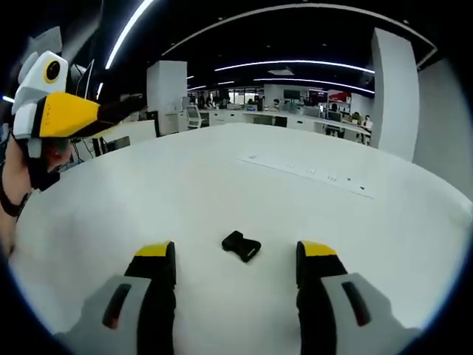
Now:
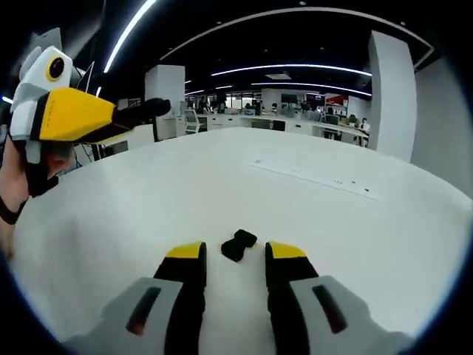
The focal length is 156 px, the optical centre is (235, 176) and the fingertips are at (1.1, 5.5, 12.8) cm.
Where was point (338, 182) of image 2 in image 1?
[332, 179]
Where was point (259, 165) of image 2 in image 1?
[254, 160]
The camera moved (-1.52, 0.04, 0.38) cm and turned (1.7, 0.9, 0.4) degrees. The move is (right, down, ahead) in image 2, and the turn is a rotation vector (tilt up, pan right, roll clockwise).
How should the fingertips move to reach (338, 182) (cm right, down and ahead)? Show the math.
In image 1: (332, 179)
Lens distortion: too large to triangulate
Depth by eye: about 25.2 cm
Right of the camera: about 19.5 cm
Down from the camera: about 1.0 cm
From the fingertips = (right, down, depth) - fingertips = (19.5, 1.0, 25.2) - (1.1, 5.5, 12.8) = (18.4, -4.5, 12.4) cm
Would the fingertips close on that exact spot? no
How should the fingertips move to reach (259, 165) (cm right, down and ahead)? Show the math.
In image 1: (254, 160)
Lens distortion: small
With the camera's turn undone = (254, 160) rotated by (-1.7, -0.9, -0.4) degrees = (251, 165)
Shift in x = 251 - 259 = -8 px, too small to triangulate
Depth by eye: about 33.3 cm
Right of the camera: about 5.2 cm
Down from the camera: about -2.5 cm
From the fingertips = (right, down, depth) - fingertips = (5.2, -2.5, 33.3) - (1.1, 5.5, 12.8) = (4.1, -8.0, 20.5) cm
Would the fingertips close on that exact spot? no
